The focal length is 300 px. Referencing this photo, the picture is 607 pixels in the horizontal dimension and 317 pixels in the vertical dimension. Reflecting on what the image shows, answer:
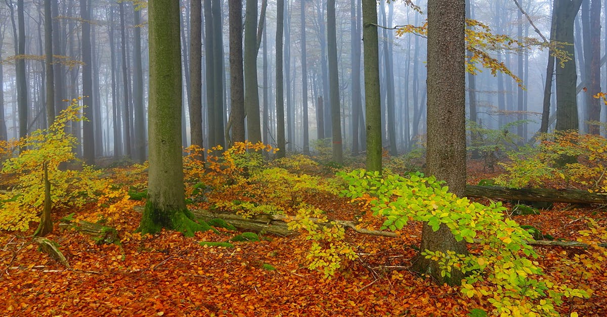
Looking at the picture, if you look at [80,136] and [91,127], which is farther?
[80,136]

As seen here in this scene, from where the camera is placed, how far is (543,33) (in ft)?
125

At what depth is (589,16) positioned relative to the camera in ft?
67.0

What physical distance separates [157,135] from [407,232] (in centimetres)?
507

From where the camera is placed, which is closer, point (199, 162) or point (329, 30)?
point (199, 162)

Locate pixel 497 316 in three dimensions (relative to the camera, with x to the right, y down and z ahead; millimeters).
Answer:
(2239, 1816, 3434)

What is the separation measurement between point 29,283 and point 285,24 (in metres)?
32.4

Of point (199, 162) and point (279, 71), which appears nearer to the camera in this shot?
point (199, 162)

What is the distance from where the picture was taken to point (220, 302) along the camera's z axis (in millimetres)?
3682

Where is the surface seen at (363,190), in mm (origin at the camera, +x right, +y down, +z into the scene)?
(657, 355, 3268)

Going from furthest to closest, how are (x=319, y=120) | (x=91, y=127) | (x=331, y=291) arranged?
(x=319, y=120) → (x=91, y=127) → (x=331, y=291)

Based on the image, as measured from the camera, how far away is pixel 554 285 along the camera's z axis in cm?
297

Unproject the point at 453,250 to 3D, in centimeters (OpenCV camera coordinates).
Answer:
(194, 118, 384)

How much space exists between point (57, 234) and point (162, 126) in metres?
2.91

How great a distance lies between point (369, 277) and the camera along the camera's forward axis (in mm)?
4340

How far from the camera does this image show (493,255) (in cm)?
332

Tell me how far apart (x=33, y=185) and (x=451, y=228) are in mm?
7415

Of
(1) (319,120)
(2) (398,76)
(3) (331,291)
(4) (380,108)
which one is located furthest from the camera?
(2) (398,76)

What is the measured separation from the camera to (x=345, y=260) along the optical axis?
4.46 m

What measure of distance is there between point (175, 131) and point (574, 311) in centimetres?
649

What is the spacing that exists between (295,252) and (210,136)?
32.1 ft

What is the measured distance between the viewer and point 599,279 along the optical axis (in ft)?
13.7

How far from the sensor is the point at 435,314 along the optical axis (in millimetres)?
3463
